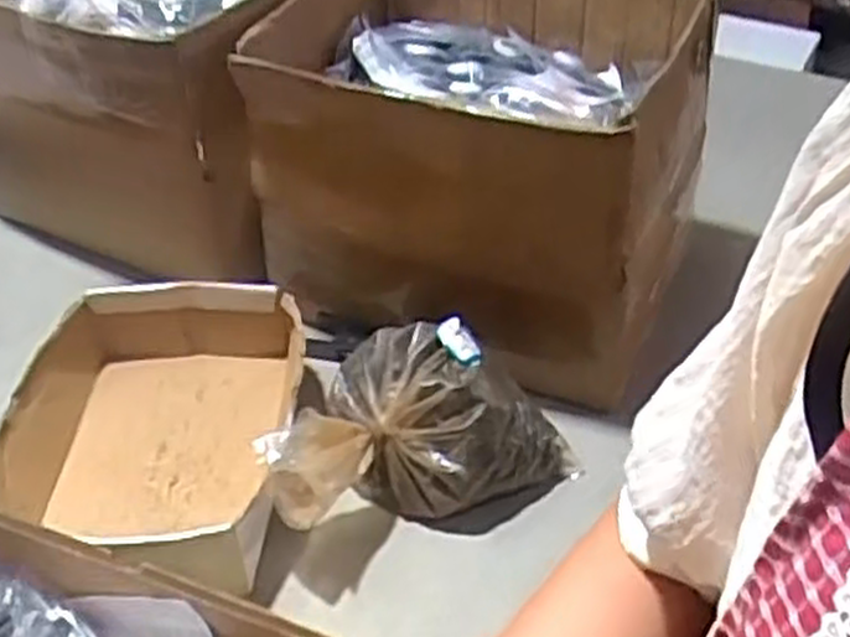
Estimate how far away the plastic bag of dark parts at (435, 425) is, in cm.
68.9
